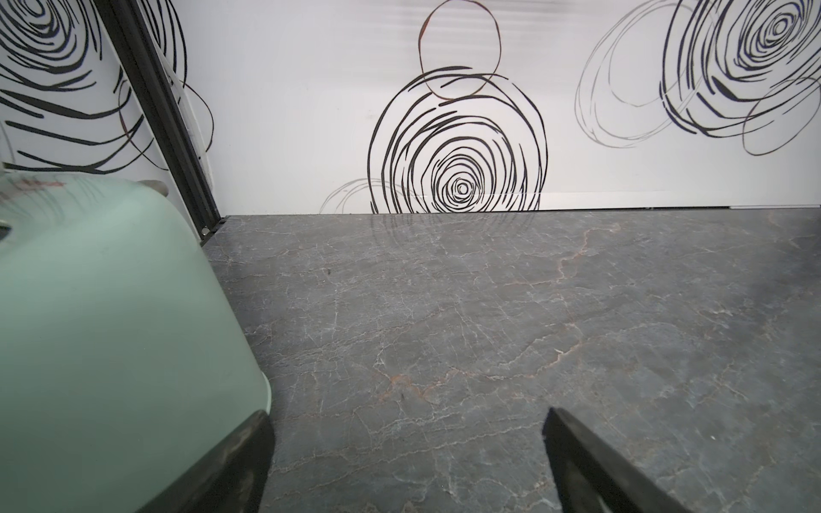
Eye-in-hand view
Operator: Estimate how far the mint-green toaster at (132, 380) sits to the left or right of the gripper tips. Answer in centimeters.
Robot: 11.1 centimeters left
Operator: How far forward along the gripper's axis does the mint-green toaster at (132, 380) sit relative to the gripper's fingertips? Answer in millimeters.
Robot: 20 millimeters
